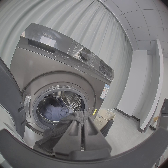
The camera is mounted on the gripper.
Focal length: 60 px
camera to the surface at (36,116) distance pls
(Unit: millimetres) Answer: 213 millimetres
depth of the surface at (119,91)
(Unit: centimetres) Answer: 185 centimetres
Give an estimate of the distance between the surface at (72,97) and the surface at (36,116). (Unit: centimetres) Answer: 44 centimetres
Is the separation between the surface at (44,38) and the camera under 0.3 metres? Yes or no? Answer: Yes
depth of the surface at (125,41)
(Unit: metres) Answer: 1.57 metres
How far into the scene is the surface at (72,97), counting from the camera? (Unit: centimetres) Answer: 64 centimetres
